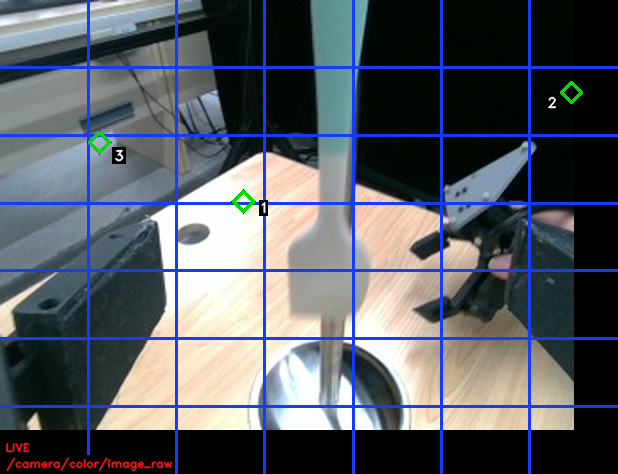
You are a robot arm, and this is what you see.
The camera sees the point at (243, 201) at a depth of 2 ft.
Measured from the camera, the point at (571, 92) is 3 ft away.
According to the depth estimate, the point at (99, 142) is 7 ft from the camera.
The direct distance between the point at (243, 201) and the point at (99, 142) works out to 6 ft.
